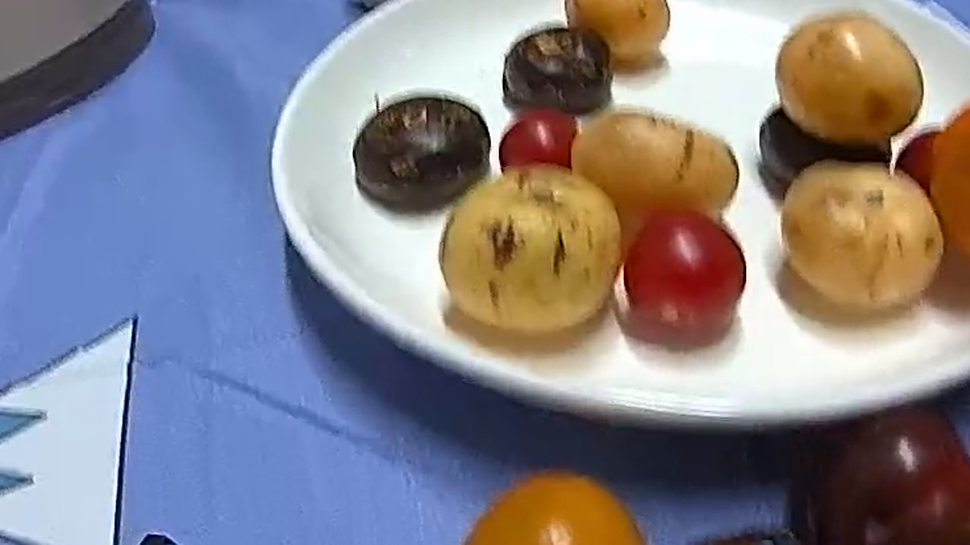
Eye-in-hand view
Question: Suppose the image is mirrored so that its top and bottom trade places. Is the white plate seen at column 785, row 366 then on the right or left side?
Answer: Right

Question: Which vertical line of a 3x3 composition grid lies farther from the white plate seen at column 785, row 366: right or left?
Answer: Left

